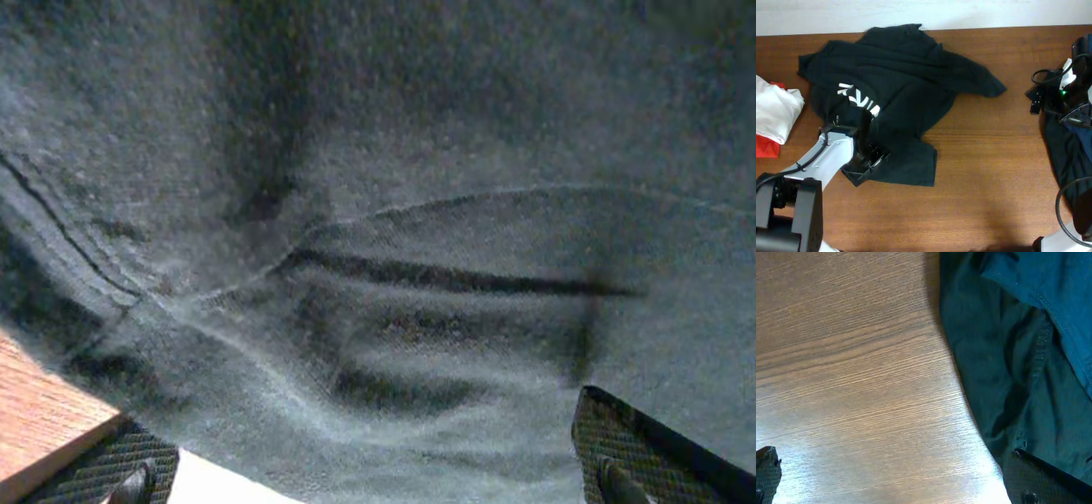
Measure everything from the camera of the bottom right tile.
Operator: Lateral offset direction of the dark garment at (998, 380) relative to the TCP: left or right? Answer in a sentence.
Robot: To grasp the dark garment at (998, 380), the jaws have to slide right.
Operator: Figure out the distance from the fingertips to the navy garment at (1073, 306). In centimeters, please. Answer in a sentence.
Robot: The Euclidean distance from the gripper fingertips to the navy garment at (1073, 306) is 19.9 cm.
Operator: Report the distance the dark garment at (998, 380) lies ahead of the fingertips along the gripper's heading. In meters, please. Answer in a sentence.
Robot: For the fingertips to be even with the dark garment at (998, 380), the arm must advance 0.141 m.
